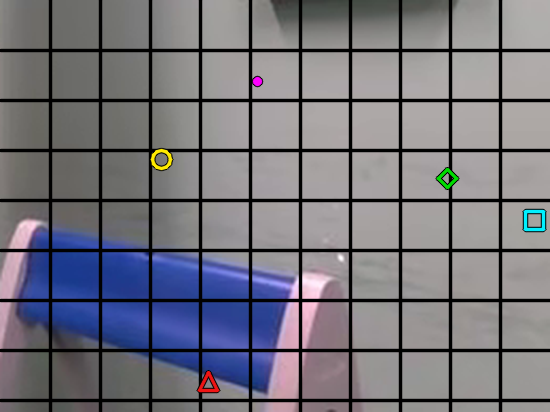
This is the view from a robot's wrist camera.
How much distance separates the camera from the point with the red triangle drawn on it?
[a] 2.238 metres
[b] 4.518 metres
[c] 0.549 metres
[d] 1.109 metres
[d] 1.109 metres

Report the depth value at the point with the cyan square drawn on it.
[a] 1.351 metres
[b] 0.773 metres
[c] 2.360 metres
[b] 0.773 metres

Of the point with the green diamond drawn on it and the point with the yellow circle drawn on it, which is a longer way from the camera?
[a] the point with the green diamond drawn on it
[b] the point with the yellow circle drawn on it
[b] the point with the yellow circle drawn on it

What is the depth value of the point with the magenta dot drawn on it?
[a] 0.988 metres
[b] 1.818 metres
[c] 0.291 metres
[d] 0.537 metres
[a] 0.988 metres

